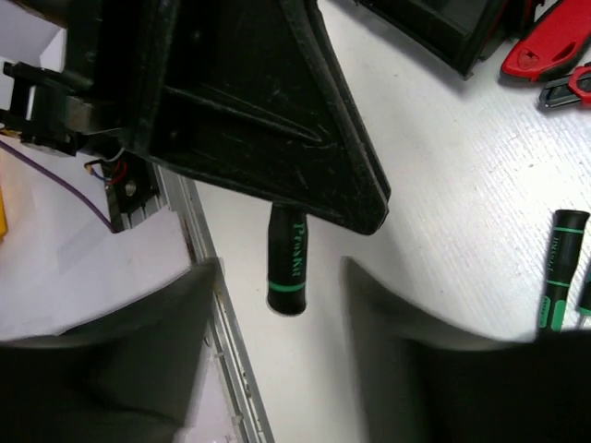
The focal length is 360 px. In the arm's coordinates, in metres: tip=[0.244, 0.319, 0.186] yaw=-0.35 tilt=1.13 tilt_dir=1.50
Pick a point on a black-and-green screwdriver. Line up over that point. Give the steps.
Black-and-green screwdriver: pixel (569, 221)
Spot straight below the gripper: (280, 267)
Offset right in the image ≈ 0.121 m
Offset up in the image ≈ 0.034 m
Image right, in the arm's axes = (cos(yaw), sin(yaw)) = (cos(-0.35), sin(-0.35)) = (0.939, -0.343)
Image up, in the arm's axes = (-sin(yaw), cos(yaw)) = (0.343, 0.939)
Move = offset right · image right + offset up · image up = 0.121 · (0.939, -0.343) + 0.034 · (0.343, 0.939) = (0.125, -0.010) m
Goal = tip + move = (0.244, 0.319) + (0.125, -0.010) = (0.369, 0.309) m
Distance to move = √(0.125² + (-0.010)²) = 0.125 m
Lined up before moving (within 0.02 m)? 0.125 ≥ 0.02, so no
